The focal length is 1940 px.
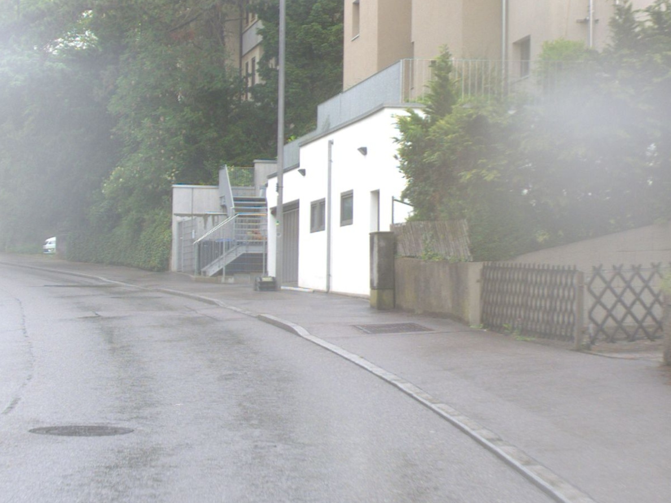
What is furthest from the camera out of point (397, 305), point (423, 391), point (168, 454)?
point (397, 305)

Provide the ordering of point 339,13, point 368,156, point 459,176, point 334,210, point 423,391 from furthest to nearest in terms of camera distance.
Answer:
1. point 339,13
2. point 334,210
3. point 368,156
4. point 459,176
5. point 423,391

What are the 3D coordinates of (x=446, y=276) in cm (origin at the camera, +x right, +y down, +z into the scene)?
(173, 39, 3021)

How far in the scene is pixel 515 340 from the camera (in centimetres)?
2487

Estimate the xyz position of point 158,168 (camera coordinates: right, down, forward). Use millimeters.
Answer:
(-5823, -2709, 63771)

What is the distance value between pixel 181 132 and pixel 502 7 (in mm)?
23207

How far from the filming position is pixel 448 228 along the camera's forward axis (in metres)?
30.3

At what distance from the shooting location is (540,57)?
4250 centimetres

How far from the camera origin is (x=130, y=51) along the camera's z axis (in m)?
75.7

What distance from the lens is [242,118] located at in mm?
66091

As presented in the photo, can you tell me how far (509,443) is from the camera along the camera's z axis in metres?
13.9

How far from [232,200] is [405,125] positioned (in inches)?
1030

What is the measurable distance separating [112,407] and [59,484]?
5239 millimetres

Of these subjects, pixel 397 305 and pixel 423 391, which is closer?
pixel 423 391

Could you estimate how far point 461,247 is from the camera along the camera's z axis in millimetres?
29280

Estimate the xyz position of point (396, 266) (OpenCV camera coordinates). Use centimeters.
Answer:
(104, 26, 3315)

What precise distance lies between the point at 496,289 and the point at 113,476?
1563 centimetres

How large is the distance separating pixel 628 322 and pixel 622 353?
496 cm

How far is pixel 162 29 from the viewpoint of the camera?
75.7 metres

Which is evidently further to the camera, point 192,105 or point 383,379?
point 192,105

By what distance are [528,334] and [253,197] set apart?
124 feet

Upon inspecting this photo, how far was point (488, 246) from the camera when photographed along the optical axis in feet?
90.2

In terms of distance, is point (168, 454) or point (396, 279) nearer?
point (168, 454)
